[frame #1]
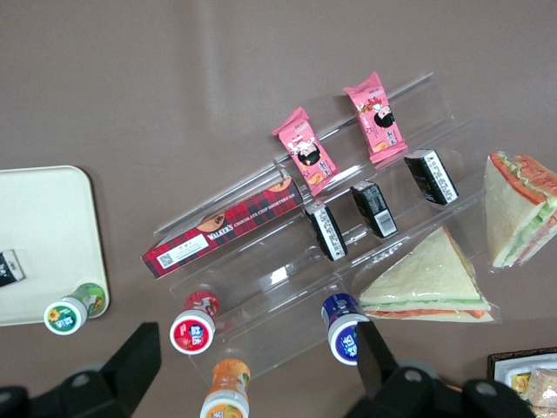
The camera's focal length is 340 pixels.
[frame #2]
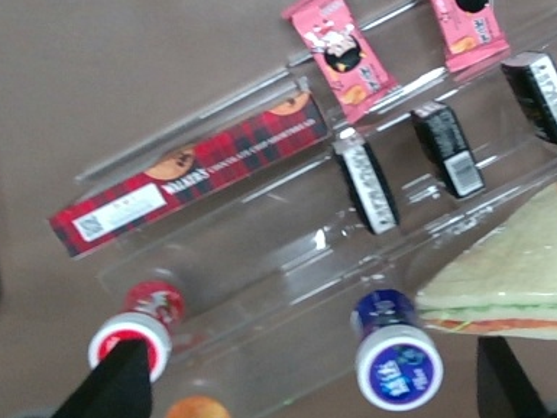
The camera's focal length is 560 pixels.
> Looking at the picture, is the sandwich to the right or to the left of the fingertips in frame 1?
right
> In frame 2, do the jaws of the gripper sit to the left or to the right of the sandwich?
left
